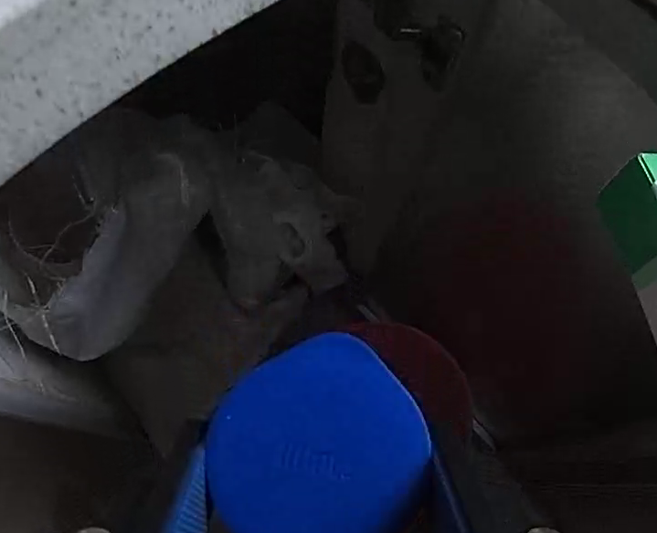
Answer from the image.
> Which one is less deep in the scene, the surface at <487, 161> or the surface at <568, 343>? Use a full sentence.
The surface at <487, 161> and the surface at <568, 343> differ in depth, and the closer of them is the surface at <487, 161>.
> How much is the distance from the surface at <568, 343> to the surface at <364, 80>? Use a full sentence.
As the crow flies, the surface at <568, 343> to the surface at <364, 80> is 269 millimeters.
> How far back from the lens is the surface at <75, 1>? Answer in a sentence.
The distance between the camera and the surface at <75, 1> comes out to 105 millimeters.
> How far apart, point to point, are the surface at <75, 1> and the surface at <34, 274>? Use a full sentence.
The 3D distance between the surface at <75, 1> and the surface at <34, 274> comes to 254 millimeters.
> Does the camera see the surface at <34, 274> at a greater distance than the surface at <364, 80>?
Nope.
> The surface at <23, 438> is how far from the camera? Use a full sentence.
From where the picture was taken, the surface at <23, 438> is about 741 millimeters away.
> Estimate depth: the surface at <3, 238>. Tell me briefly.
The surface at <3, 238> sits 316 millimeters from the camera.
